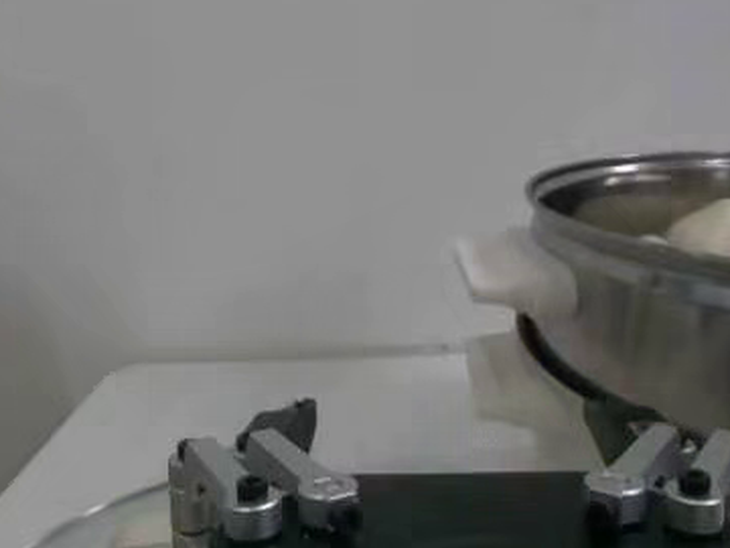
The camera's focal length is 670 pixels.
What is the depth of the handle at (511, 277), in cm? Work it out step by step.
Real size ≈ 4.3 cm
Endpoints: (468, 287), (567, 266)
Size in pixels = √((567 - 468)² + (287 - 266)²) = 101 px
Distance from the camera = focal length × real size / size in pixels = 670 × 4.3 / 101 = 28.5 cm
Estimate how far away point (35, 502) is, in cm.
45.1
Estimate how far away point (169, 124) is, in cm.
60.7
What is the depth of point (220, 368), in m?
0.645
